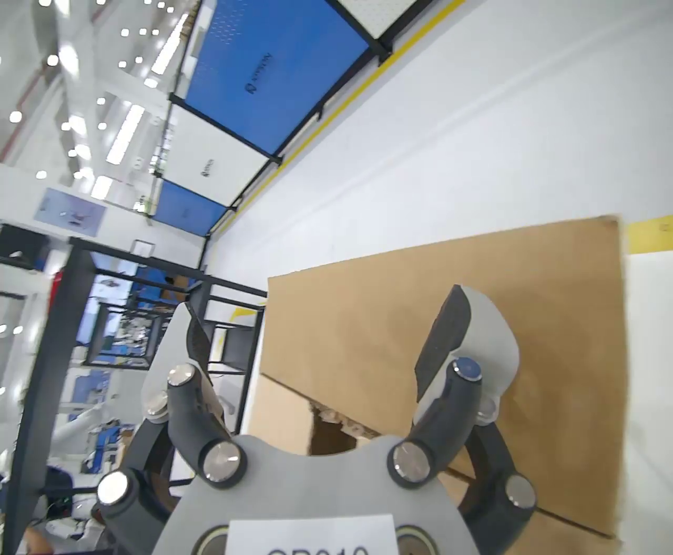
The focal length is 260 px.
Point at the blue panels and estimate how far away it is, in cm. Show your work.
Location: (273, 74)
Endpoints: (209, 27), (327, 96)
Size in pixels = √((327 - 209)² + (96 - 27)²) = 137 px
Actual size ≈ 93.4 cm
Depth = focal length · actual size / size in pixels = 260 · 93.4 / 137 = 177.3 cm
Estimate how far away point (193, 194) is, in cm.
308.8
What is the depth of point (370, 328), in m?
0.165
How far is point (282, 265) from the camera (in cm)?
198.8
